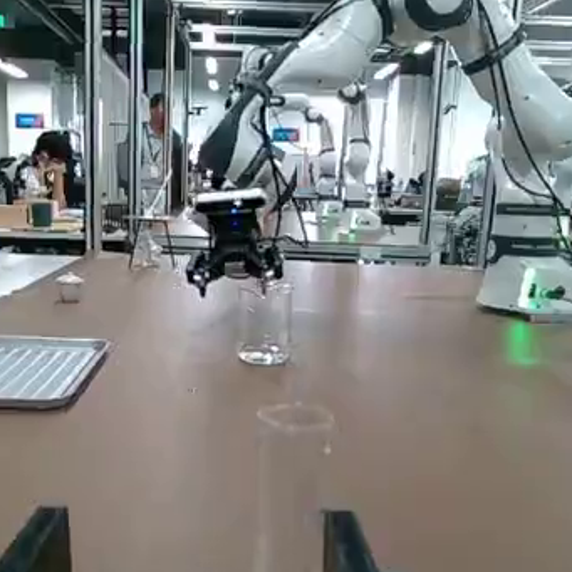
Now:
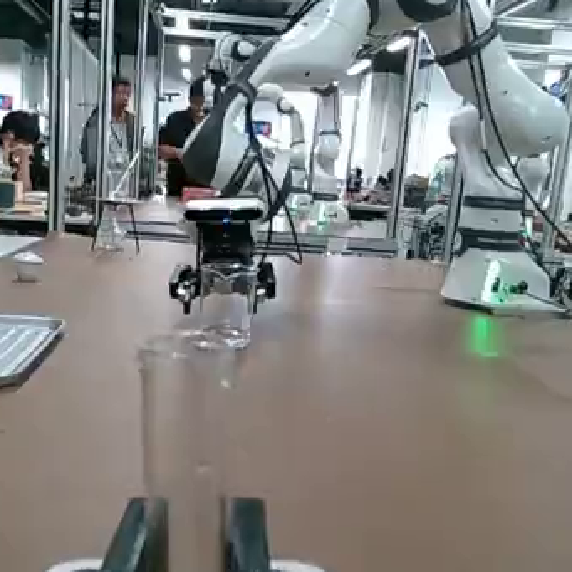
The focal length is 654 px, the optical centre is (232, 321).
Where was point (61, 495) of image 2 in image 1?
[118, 514]
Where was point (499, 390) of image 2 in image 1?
[538, 399]
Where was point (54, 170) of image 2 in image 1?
[90, 189]
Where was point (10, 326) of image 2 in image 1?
[57, 348]
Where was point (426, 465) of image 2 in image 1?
[468, 478]
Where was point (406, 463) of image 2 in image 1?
[448, 477]
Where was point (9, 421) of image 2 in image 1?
[63, 443]
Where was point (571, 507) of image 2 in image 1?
out of view
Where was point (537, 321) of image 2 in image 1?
out of view
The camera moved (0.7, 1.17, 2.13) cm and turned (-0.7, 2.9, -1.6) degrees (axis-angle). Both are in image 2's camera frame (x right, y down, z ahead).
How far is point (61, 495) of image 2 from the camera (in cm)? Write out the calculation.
Match in image 1: (118, 514)
Lens distortion: small
Without the rotation = (118, 514) rotated by (0.7, -2.9, 1.6) degrees = (79, 504)
Parallax in x = 79 - 61 = 18 px
Pixels from centre = 79 - 232 = -153 px
Depth = (focal length * move right - pixels from centre * move ahead) / parallax = (654 * 0.7 - (-153) * 2.13) / 18 = (457.8 - (-325.89)) / 18 = 783.69 / 18 = 43.5 cm
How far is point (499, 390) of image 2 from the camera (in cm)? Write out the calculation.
Match in image 1: (538, 399)
Lens distortion: small
Without the rotation = (538, 399) rotated by (0.7, -2.9, 1.6) degrees = (496, 397)
Parallax in y = 397 - 390 = 7 px, too small to triangulate
Estimated depth: about 73.8 cm
